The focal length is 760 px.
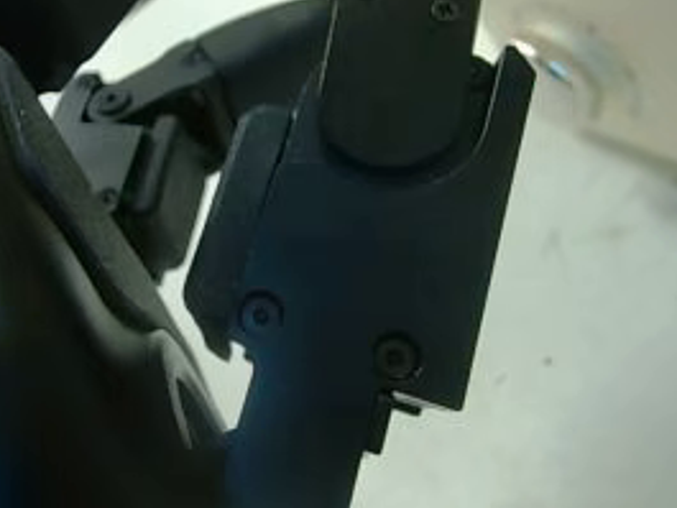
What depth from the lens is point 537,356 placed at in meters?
0.166

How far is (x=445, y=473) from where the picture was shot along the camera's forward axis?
0.160 metres

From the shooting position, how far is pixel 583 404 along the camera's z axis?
6.07 inches

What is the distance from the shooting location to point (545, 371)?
6.40 inches

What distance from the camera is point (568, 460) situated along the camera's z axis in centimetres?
14.9
